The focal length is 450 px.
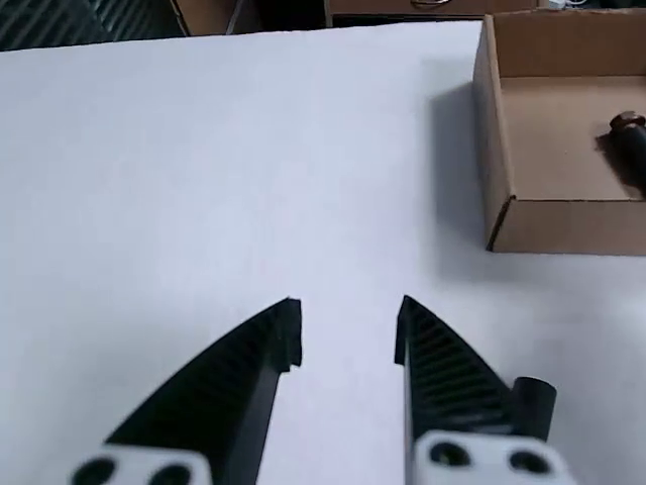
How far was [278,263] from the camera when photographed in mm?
273

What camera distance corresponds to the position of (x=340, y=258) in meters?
0.270

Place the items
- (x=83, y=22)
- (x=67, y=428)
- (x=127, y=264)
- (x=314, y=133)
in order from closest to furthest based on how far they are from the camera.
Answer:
(x=67, y=428) → (x=127, y=264) → (x=314, y=133) → (x=83, y=22)

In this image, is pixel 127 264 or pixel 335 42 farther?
pixel 335 42

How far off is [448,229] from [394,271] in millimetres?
44

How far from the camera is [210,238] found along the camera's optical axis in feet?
0.946

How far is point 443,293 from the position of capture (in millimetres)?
250

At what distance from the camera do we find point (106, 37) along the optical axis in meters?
0.905

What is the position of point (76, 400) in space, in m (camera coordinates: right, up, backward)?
(-0.129, -0.083, -0.239)

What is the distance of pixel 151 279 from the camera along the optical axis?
276 millimetres

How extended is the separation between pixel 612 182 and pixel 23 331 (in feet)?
1.181

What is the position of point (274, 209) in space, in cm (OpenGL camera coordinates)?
(-3.2, 2.1, -29.6)

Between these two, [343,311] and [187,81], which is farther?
[187,81]

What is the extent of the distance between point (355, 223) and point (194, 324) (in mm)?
113

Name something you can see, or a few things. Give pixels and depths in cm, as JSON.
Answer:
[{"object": "white counter", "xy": [201, 153], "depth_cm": 33.2}]

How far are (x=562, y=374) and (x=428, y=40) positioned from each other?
0.277 meters

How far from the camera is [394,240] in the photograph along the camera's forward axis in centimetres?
27.3

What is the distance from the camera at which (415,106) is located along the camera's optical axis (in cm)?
33.5
